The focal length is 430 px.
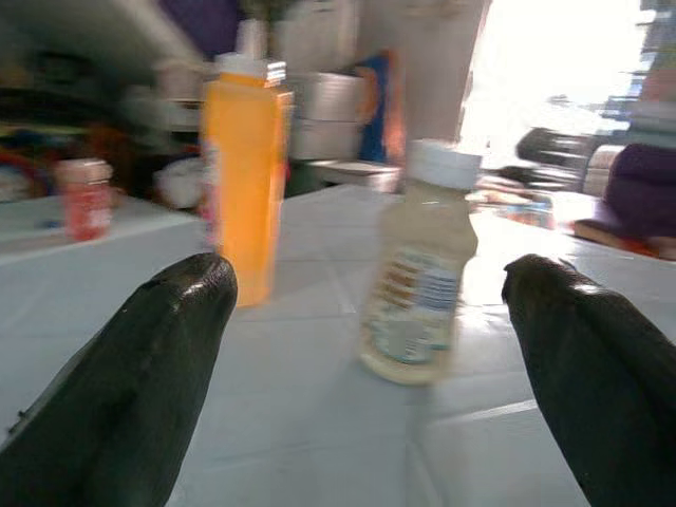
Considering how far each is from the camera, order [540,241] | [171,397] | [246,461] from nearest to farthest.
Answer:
[171,397], [246,461], [540,241]

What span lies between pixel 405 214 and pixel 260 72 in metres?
0.13

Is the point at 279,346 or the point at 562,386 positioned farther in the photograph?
the point at 279,346

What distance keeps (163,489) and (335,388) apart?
0.18 m

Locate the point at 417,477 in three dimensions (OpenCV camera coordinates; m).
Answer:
(0.035, 0.101, 0.190)

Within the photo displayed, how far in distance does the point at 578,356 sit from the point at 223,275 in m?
0.07

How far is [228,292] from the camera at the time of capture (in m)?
0.09

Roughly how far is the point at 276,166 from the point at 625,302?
25.4cm

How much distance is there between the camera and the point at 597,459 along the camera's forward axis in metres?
0.07

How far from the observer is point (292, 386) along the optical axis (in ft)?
0.78

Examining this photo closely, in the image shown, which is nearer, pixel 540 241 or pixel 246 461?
pixel 246 461

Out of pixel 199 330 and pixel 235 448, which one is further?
pixel 235 448

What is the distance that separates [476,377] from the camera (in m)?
0.26

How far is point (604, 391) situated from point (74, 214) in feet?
3.85

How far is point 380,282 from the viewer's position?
238 mm

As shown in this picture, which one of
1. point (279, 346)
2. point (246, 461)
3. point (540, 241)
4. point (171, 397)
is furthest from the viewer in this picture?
point (540, 241)

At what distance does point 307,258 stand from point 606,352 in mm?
355

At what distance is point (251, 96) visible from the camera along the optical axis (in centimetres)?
26.6

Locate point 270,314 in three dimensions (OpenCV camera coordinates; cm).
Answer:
(-4.7, 4.5, 30.5)

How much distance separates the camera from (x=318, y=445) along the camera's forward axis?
0.658 feet

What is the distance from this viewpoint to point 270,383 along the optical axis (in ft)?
0.78

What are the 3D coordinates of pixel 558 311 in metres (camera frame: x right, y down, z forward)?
(0.041, 0.011, 0.079)

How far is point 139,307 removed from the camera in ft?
0.23
